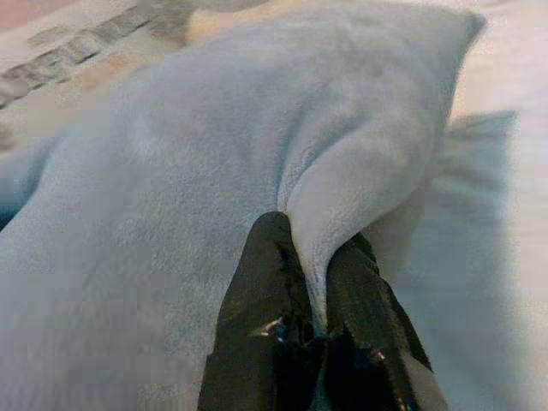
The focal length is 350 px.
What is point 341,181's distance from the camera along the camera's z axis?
0.085m

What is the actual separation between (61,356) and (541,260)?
0.863 ft

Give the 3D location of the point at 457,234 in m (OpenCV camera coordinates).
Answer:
(0.141, 0.024, 0.266)

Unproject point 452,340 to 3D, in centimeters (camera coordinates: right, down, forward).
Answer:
(11.0, 8.5, 21.3)

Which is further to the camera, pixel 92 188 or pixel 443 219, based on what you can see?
pixel 443 219

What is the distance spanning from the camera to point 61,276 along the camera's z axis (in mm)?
85

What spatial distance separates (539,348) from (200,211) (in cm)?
20.4

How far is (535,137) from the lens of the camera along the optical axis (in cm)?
30.0

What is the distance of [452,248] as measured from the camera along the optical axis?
0.849ft

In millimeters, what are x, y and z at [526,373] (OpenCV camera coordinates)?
(135, 92, 185)

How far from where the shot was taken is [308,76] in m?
0.135

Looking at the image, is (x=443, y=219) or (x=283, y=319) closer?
(x=283, y=319)

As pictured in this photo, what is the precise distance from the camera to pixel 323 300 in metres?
0.066

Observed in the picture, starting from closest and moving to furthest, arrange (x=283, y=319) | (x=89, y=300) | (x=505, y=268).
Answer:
(x=283, y=319), (x=89, y=300), (x=505, y=268)

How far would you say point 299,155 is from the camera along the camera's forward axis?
0.344 ft

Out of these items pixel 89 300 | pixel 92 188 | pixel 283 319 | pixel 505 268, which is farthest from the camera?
pixel 505 268

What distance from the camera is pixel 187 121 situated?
12.0 centimetres

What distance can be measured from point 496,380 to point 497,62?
14.98 inches

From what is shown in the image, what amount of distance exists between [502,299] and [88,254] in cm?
23.4

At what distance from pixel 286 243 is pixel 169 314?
3.3 cm

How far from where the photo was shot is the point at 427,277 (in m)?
0.250

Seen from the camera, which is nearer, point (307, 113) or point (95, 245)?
point (95, 245)

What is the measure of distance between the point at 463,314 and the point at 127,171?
0.714 ft
